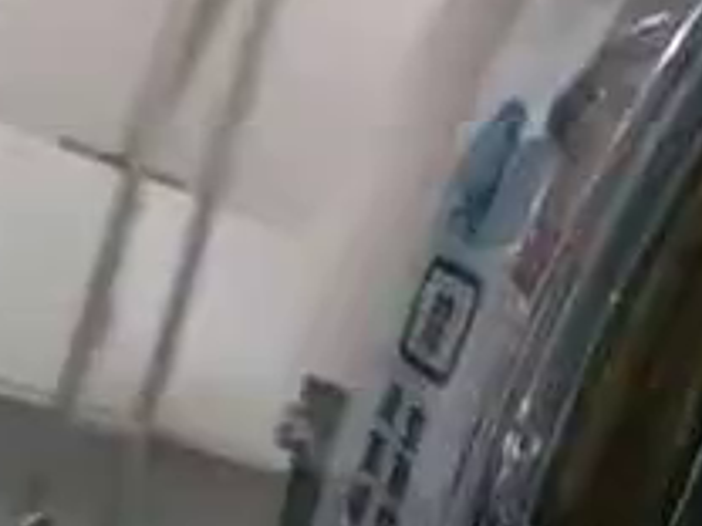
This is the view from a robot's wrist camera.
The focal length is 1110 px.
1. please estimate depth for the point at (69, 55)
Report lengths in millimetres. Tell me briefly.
Relative to the camera, the point at (69, 55) sits at a depth of 1324 mm.
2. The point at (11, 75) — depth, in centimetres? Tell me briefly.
In this image, the depth of the point at (11, 75) is roughly 130.1 cm.
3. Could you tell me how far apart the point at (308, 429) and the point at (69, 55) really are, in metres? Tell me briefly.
The real-world distance between the point at (308, 429) and the point at (69, 55) is approximately 0.672 m.
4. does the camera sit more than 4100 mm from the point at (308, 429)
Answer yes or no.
No.
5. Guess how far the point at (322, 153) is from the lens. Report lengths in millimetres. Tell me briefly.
The camera sees the point at (322, 153) at a depth of 1554 mm.
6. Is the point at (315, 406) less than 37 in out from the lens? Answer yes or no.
No.
